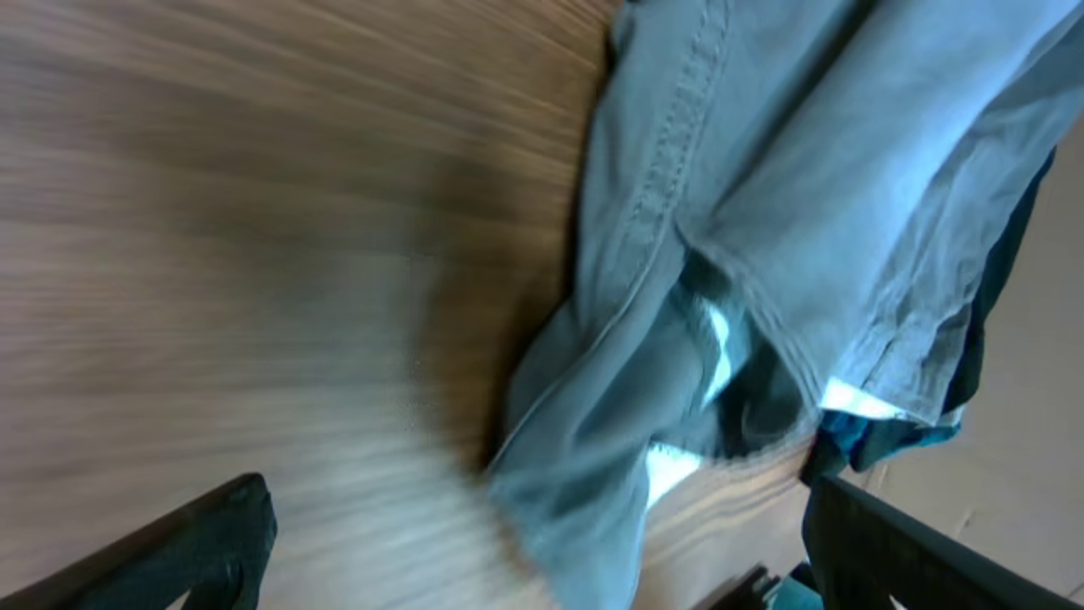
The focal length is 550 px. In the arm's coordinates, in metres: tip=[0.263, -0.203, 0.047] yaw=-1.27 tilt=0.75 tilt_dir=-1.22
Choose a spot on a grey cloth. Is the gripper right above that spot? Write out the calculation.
Grey cloth: pixel (825, 133)
Going straight down, the gripper lands at: (369, 364)
Error right in the image: about 0.114 m
Error up in the image: about 0.054 m
Image right, in the arm's axes = (cos(yaw), sin(yaw)) = (cos(-1.27), sin(-1.27)) = (0.296, -0.955)
Image up, in the arm's axes = (-sin(yaw), cos(yaw)) = (0.955, 0.296)
Move = error right * image right + error up * image up = 0.114 * (0.296, -0.955) + 0.054 * (0.955, 0.296) = (0.085, -0.093) m
Target = tip + move = (0.263, -0.203) + (0.085, -0.093) = (0.348, -0.296) m
Distance to move = sqrt(0.085^2 + (-0.093)^2) = 0.126 m
Lined up (within 0.02 m)? 0.126 >= 0.02, so no
